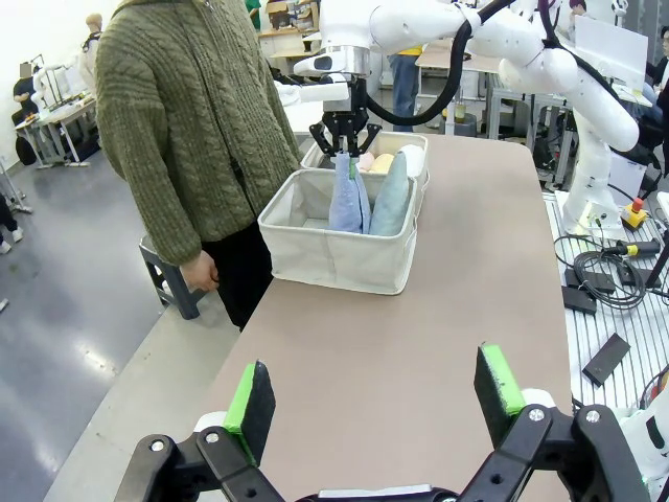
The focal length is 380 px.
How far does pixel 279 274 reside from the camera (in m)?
0.754

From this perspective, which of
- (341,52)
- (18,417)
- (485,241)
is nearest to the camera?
(341,52)

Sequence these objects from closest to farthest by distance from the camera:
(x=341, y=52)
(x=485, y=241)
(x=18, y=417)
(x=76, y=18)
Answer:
(x=341, y=52) < (x=485, y=241) < (x=18, y=417) < (x=76, y=18)

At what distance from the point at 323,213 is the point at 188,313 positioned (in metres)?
1.216

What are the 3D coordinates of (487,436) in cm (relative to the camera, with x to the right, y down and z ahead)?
(24.9, 27.4, 50.7)

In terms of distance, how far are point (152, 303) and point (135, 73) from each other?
1631mm

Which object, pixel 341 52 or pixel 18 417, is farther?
pixel 18 417

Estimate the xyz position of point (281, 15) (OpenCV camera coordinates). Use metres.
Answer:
(-0.515, -2.791, 3.711)

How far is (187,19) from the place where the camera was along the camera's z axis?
57.7 centimetres

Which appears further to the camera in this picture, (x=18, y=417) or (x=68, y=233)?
(x=68, y=233)

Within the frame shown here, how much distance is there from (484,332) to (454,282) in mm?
132

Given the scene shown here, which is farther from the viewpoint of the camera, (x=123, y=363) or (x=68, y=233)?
(x=68, y=233)

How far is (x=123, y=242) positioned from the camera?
2.308 meters

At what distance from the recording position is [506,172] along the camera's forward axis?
1.113 meters

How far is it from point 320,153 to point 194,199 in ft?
1.381

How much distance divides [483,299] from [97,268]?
226.1cm

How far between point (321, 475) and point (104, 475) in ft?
4.145

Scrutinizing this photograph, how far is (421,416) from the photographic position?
542 millimetres

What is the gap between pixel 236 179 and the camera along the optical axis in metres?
0.757

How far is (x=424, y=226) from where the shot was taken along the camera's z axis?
0.891 meters

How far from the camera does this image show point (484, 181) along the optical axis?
1.058m

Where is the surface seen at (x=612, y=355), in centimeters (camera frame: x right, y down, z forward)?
(68.9, 23.1, 71.4)

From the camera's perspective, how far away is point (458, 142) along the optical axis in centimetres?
125.6
